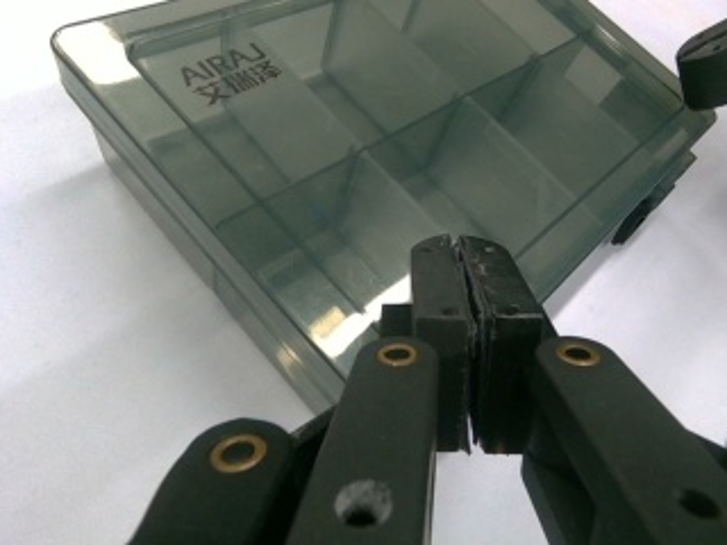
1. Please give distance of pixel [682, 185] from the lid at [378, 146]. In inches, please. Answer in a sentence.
The Euclidean distance from pixel [682, 185] to the lid at [378, 146] measures 7.1 in.
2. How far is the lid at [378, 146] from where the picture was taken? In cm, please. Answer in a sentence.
The camera sees the lid at [378, 146] at a depth of 15.0 cm.
